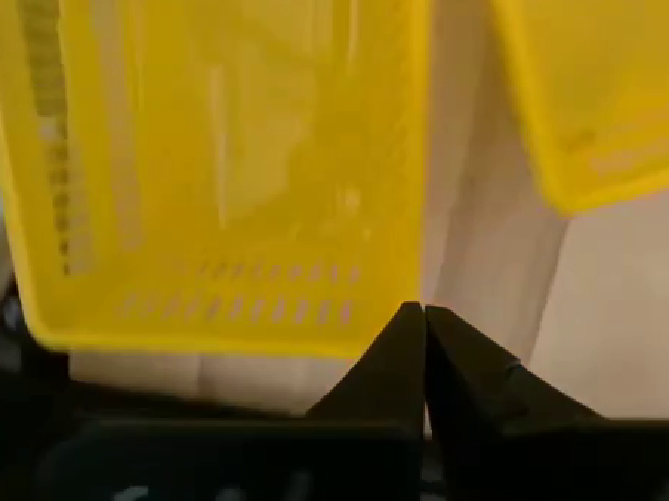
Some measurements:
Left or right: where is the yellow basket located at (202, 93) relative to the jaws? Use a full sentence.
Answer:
With the gripper as reference, the yellow basket located at (202, 93) sits to the left.
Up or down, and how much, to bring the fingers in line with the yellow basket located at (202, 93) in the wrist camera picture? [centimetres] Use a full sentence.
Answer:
To line the gripper up with the yellow basket located at (202, 93) in its own frame, it must move 4 centimeters up.
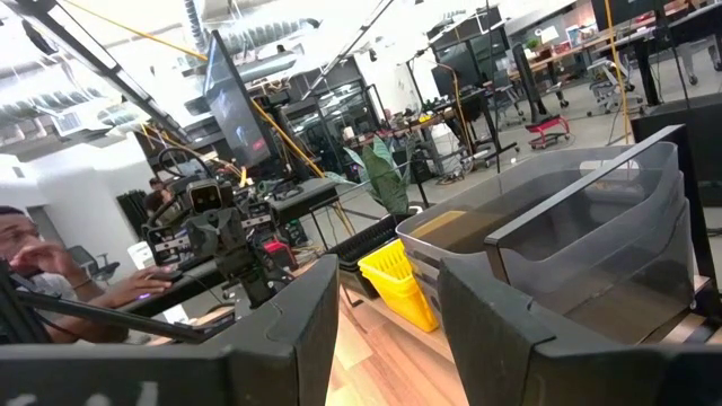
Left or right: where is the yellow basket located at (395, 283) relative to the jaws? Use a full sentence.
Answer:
With the gripper as reference, the yellow basket located at (395, 283) sits to the right.
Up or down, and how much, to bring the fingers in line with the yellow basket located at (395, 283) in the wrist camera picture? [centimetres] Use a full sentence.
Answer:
To line the gripper up with the yellow basket located at (395, 283) in its own frame, it must move 15 centimeters down.
